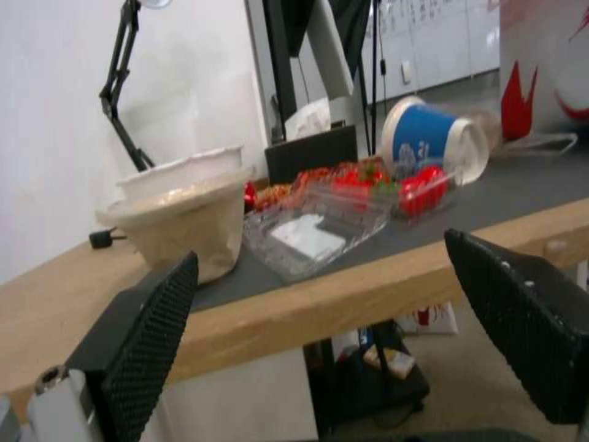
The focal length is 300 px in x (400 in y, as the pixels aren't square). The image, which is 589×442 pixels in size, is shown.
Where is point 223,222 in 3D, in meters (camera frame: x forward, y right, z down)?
(0.245, -0.060, -0.002)

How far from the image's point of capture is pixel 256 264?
11.00 inches

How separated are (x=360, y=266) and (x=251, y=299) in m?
0.084

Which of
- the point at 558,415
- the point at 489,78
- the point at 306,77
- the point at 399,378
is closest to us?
the point at 558,415

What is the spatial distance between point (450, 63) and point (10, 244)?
2.893m

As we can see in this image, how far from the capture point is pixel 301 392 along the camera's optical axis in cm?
94.8

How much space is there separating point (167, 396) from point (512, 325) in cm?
101.3

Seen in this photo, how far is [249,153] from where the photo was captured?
782 mm

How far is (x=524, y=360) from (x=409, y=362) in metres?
1.190

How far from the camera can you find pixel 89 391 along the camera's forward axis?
7.0 cm

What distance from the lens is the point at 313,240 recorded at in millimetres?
291

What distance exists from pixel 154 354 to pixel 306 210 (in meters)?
0.293

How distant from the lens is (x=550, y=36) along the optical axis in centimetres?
38.5

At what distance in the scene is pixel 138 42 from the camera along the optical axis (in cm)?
75.0

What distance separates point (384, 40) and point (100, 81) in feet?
7.399

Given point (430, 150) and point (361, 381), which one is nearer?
point (430, 150)

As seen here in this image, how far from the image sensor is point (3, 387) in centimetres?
19.9

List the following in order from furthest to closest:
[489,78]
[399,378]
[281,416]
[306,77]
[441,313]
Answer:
[489,78] → [306,77] → [441,313] → [399,378] → [281,416]

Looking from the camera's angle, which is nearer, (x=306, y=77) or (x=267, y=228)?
(x=267, y=228)

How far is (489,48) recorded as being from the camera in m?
2.512

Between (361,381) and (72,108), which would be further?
(361,381)

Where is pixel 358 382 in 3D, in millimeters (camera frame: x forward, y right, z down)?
(1151, 235, 449)

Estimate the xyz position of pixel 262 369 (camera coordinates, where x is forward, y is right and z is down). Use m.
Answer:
(0.924, -0.107, 0.331)
